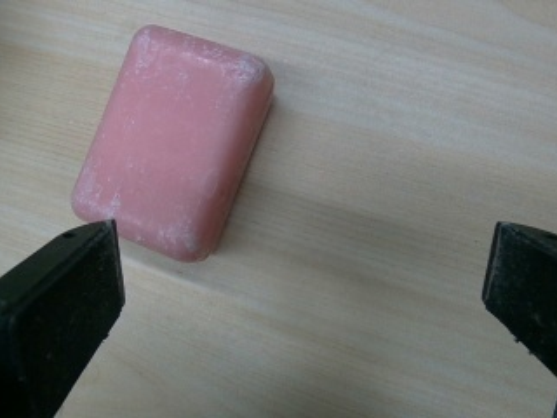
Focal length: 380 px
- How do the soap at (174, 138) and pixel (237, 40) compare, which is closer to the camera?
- The soap at (174, 138)
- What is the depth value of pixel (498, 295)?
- 8.9 cm
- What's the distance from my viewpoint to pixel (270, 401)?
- 14.7 cm
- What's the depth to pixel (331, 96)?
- 15.2 cm
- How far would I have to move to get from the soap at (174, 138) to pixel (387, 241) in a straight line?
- 8.7 cm
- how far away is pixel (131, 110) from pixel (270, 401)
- 12.1 cm
